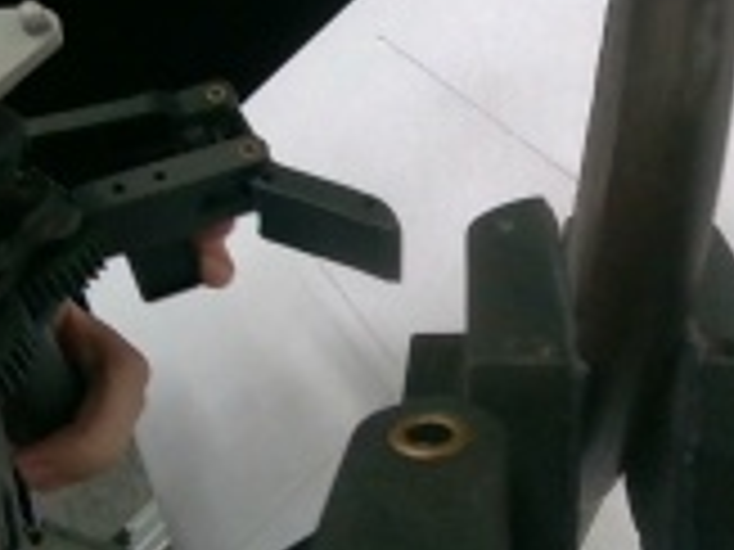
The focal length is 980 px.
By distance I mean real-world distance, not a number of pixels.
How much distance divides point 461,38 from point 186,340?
18.5 cm

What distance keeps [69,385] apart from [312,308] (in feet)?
0.442

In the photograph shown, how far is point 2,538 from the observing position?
0.200m

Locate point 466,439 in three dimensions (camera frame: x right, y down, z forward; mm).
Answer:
(7, 12, 70)

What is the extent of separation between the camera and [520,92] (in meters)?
0.400

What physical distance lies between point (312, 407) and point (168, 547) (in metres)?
0.074

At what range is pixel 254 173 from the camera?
0.831ft

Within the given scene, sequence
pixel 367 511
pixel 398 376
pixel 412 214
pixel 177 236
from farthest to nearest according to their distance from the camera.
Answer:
pixel 412 214 > pixel 398 376 > pixel 177 236 > pixel 367 511

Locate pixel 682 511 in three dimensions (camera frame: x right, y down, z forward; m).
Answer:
(0.025, 0.019, 0.077)

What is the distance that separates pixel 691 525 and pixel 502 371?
0.066ft

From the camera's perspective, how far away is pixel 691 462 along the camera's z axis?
0.075m

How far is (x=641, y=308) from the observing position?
0.077 meters

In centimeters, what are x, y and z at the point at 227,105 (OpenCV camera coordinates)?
(-3.6, -4.5, 26.6)

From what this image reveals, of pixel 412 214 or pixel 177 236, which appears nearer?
pixel 177 236

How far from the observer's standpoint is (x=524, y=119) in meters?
0.388

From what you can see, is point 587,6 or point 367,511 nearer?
point 367,511

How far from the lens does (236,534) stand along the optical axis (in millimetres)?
361

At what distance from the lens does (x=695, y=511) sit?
76 mm

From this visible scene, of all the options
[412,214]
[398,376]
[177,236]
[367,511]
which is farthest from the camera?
[412,214]

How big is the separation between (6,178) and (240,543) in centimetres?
17.7

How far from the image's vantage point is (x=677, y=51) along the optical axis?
6.7cm

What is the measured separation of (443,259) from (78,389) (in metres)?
0.142
